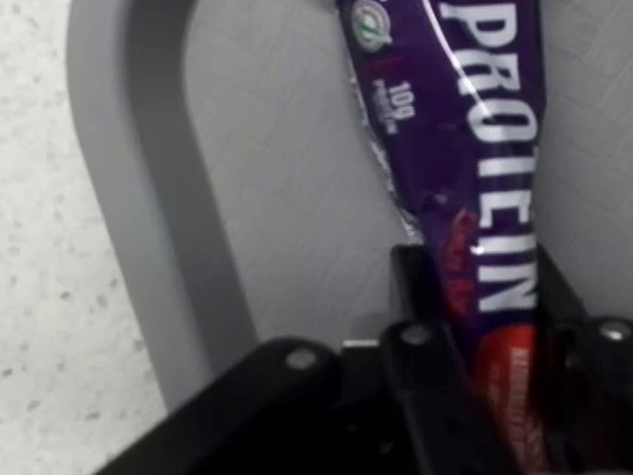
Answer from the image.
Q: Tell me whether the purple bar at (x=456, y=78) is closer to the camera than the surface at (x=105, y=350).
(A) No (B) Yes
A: B
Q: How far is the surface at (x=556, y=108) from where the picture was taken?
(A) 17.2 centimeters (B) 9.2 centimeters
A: A
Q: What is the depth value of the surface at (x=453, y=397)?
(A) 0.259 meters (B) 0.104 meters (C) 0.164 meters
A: B
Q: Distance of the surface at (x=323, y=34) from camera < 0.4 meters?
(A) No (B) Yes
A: B
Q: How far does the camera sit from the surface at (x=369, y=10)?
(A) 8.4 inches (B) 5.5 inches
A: B
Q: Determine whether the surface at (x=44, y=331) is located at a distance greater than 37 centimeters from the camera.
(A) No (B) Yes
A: A
